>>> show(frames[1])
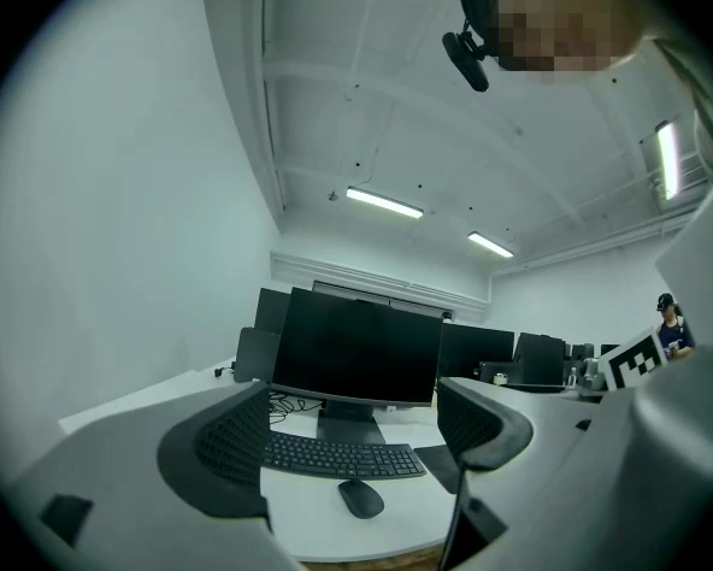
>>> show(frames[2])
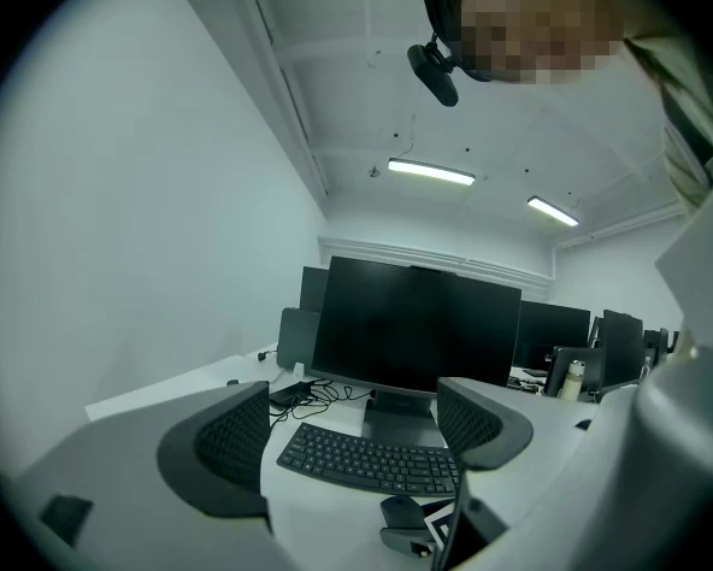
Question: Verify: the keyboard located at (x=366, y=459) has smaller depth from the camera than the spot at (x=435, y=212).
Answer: yes

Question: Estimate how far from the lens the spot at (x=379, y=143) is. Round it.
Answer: 8 feet

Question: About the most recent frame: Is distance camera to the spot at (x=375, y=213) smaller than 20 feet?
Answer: yes

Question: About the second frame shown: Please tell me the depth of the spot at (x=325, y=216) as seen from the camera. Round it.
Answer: 12 feet

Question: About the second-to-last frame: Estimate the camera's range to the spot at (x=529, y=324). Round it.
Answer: 10 feet

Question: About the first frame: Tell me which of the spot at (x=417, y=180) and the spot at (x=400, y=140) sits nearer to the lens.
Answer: the spot at (x=400, y=140)

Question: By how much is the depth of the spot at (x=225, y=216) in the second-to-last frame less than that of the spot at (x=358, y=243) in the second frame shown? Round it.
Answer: 6 feet

